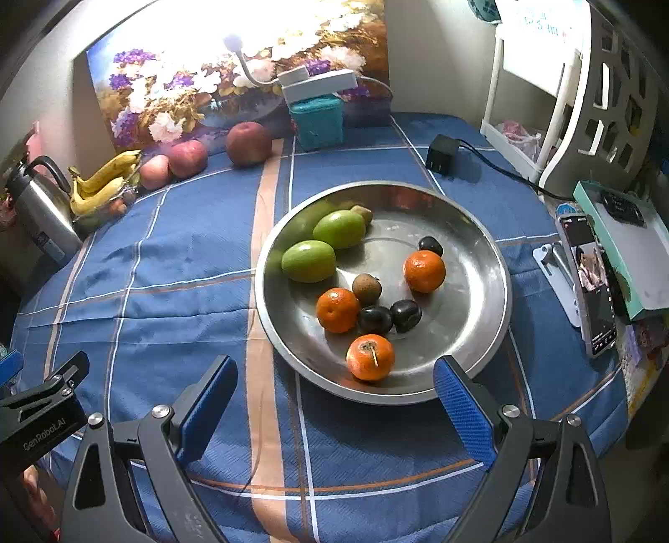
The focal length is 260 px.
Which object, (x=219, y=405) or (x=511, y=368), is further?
(x=511, y=368)

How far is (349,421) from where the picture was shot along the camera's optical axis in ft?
0.600

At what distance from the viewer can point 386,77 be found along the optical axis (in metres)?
0.349

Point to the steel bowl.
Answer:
(497, 267)

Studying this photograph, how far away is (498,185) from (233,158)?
0.430 meters

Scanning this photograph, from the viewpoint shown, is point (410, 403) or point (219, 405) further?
point (410, 403)

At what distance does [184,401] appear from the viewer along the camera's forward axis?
2.87 inches

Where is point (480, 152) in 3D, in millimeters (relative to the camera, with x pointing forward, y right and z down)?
(372, 274, -252)

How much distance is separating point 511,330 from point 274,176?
14.39 inches

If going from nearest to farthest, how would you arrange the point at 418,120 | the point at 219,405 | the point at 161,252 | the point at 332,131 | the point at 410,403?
the point at 219,405
the point at 410,403
the point at 161,252
the point at 332,131
the point at 418,120

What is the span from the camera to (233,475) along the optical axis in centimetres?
16.0

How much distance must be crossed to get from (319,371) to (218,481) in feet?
0.453

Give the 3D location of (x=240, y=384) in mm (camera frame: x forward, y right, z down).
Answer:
(206, -83, 86)

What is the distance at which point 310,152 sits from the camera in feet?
1.257

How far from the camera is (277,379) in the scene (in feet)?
0.677

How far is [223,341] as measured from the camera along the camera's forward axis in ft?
0.746

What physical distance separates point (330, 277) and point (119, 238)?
15.62 inches

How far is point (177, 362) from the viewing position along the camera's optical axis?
218 mm
